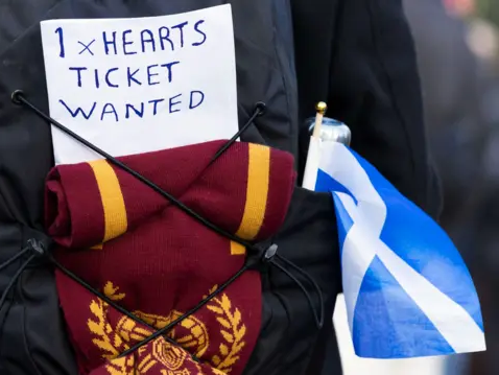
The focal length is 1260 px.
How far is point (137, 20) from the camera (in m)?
1.201
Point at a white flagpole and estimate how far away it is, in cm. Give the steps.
Position in the image: (314, 150)
Endpoints: (308, 189), (322, 101)
Apparent size = sqrt((322 - 308)^2 + (189 - 101)^2) = 89 px
Actual size ≈ 9.4 cm
Distance from the camera = focal length * actual size / apparent size = 1260 * 9.4 / 89 = 133.1 cm
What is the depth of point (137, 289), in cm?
120.6
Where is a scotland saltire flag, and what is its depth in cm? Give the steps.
Position in the image: (397, 267)
Endpoints: (328, 142), (445, 353)
Apparent size = sqrt((445 - 328)^2 + (353 - 142)^2) = 241 px
Actual size ≈ 24.8 cm
Distance from the camera = focal length * actual size / apparent size = 1260 * 24.8 / 241 = 129.7 cm
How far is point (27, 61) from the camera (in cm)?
119.4
